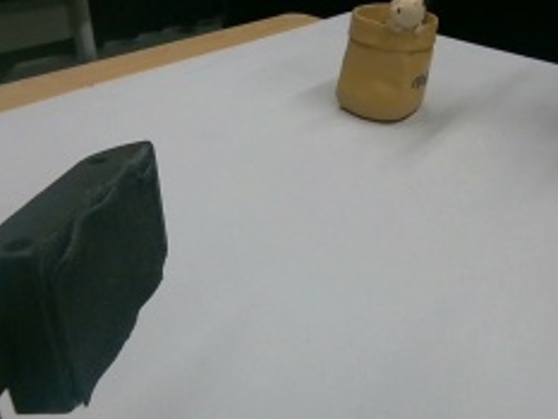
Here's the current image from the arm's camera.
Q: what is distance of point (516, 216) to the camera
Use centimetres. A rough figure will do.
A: 32 centimetres.
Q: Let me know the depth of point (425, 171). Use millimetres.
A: 363 millimetres.
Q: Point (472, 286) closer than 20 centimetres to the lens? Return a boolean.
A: False
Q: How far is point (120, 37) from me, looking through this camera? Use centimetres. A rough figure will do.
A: 260 centimetres.
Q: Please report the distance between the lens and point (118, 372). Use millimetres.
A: 223 millimetres.
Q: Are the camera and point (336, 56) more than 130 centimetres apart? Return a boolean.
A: False
